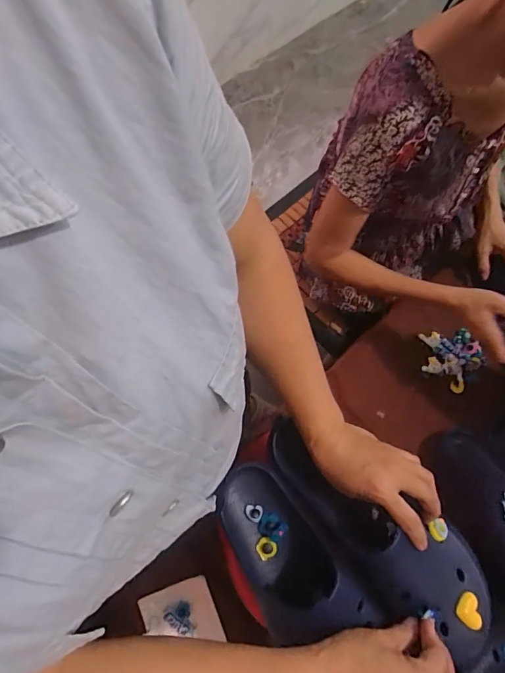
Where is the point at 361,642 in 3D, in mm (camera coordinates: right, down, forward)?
(98, 274, 386)

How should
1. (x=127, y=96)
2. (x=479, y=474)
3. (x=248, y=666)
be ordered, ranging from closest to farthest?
1. (x=127, y=96)
2. (x=248, y=666)
3. (x=479, y=474)

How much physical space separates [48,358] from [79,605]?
142mm

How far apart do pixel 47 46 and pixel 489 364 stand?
86.5cm

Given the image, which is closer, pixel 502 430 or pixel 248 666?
pixel 248 666

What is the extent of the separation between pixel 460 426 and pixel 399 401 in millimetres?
112

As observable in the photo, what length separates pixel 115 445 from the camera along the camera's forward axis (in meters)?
0.209

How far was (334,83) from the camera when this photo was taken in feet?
5.097

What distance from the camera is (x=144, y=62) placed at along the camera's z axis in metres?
0.163

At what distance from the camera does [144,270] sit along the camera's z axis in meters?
0.194

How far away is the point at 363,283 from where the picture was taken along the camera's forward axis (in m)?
0.709

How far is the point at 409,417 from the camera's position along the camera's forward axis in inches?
31.68

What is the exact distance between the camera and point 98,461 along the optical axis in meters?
0.205

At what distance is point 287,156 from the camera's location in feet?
5.465

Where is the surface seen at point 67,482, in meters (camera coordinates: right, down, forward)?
(-0.085, 0.067, 0.197)

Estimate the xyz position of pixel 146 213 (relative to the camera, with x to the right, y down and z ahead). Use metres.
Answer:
(-0.046, -0.054, 0.187)

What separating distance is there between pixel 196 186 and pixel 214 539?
0.606 m

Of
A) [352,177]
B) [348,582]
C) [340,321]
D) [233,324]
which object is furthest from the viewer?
[340,321]

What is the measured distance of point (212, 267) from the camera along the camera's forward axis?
0.229m

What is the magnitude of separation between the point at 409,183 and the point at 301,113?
116.6 cm

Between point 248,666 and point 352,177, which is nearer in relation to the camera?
point 248,666

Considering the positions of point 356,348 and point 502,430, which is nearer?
point 502,430

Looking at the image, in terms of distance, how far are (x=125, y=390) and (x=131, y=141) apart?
0.352 feet
